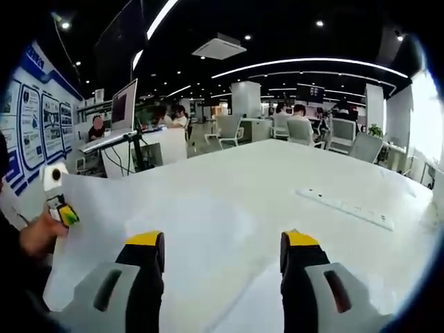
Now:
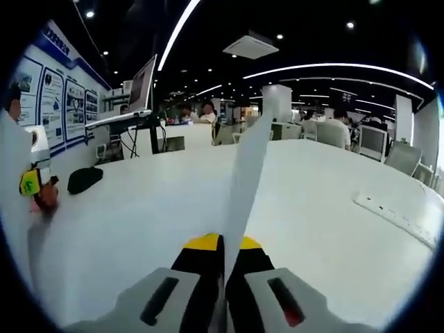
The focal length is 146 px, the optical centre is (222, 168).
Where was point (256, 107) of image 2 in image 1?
[225, 104]
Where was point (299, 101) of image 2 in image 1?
[268, 95]
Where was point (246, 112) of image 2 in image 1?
[216, 109]
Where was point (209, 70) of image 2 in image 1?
[178, 72]
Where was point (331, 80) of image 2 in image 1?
[300, 73]
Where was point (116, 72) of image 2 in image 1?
[88, 81]
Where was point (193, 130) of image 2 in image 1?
[168, 135]
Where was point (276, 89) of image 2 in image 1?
[245, 86]
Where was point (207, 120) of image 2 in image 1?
[179, 124]
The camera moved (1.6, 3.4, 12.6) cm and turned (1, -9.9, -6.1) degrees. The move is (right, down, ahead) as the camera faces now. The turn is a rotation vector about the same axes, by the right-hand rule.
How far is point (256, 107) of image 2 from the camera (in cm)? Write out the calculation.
In image 1: (225, 104)
Lens distortion: too large to triangulate
Estimated depth ≈ 511.2 cm
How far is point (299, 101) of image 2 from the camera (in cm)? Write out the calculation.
In image 1: (268, 95)
Lens distortion: too large to triangulate
Estimated depth ≈ 502.9 cm
